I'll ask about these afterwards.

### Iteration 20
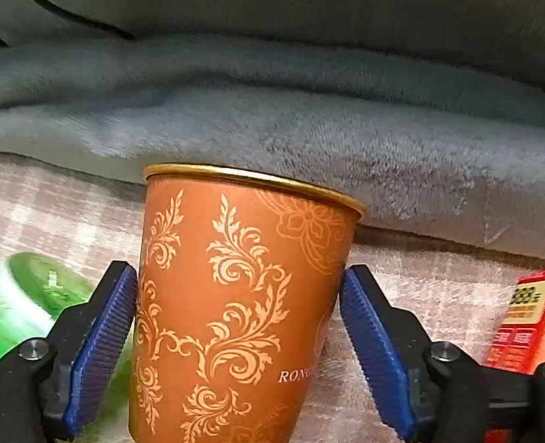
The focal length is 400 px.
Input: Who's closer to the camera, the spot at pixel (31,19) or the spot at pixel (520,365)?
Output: spot at pixel (520,365)
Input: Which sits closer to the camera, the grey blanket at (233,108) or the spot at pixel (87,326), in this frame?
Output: spot at pixel (87,326)
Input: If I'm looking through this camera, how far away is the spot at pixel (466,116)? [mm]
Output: 122

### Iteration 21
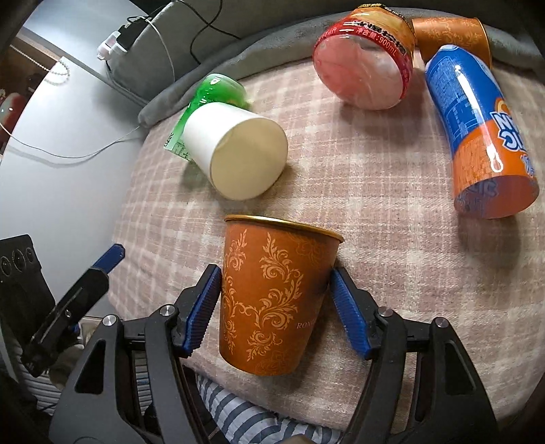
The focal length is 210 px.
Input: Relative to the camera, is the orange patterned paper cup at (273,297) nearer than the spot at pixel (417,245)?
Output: Yep.
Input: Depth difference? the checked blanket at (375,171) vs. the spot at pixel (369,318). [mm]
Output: 78
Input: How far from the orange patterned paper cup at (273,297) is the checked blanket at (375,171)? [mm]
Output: 121
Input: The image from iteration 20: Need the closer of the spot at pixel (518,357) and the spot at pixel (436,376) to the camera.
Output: spot at pixel (436,376)
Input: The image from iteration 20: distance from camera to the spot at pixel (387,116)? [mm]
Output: 128
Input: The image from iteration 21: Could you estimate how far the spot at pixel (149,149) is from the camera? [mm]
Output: 407
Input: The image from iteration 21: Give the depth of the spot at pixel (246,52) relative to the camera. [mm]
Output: 245
